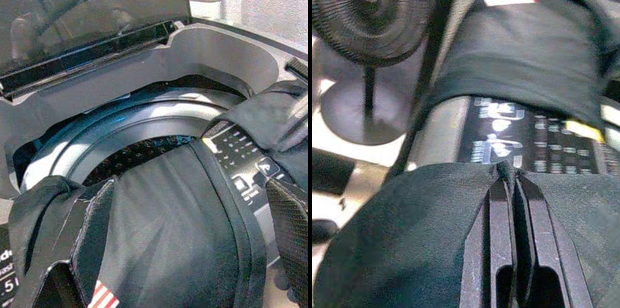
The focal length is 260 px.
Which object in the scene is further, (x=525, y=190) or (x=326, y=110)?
(x=326, y=110)

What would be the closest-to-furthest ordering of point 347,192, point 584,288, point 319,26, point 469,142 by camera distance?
point 584,288 < point 469,142 < point 319,26 < point 347,192

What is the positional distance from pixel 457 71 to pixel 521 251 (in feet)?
0.437

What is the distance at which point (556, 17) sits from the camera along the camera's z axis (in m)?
0.208

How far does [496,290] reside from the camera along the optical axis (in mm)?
63

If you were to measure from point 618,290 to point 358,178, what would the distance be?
82.8 centimetres

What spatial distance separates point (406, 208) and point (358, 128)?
0.829 metres

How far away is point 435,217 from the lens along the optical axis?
0.359 feet

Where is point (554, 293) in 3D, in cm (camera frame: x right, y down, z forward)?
(2.2, 3.4, 6.3)

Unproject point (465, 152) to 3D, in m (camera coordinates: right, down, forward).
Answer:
(0.000, -0.001, 0.139)

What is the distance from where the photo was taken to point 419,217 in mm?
113

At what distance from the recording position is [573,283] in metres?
0.061

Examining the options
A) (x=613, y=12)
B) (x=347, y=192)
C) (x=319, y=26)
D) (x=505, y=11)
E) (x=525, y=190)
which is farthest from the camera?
(x=347, y=192)

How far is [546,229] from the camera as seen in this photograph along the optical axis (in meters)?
0.075

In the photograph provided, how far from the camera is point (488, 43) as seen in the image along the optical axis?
0.188 metres

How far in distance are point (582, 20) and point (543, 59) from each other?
3.13 inches

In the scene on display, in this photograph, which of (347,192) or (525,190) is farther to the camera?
(347,192)

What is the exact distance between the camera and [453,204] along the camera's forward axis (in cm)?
11.2

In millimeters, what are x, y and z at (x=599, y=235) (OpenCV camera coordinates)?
(56, 34, 105)

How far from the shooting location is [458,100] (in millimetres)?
166

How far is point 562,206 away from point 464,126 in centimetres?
7.1

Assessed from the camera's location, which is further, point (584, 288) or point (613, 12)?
point (613, 12)

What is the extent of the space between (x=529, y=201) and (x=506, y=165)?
0.031 m
